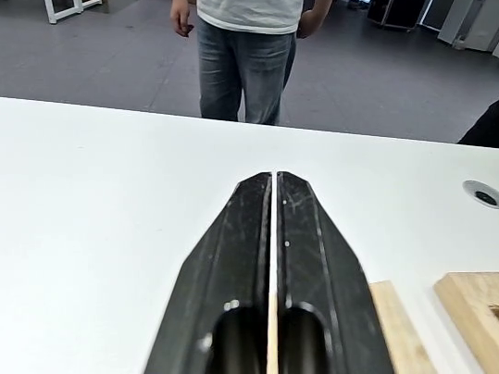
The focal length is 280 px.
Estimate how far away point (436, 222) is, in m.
0.32
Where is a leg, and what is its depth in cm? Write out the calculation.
Pixel: (218, 68)
Edge pixels: (199, 71), (236, 69)
Size in the image = √((236 - 199)² + (71 - 69)²) = 37 px
Real size ≈ 12.6 cm
Depth = focal length · real size / size in the image = 280 · 12.6 / 37 = 95.4 cm
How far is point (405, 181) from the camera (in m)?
0.37
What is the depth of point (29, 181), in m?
0.26
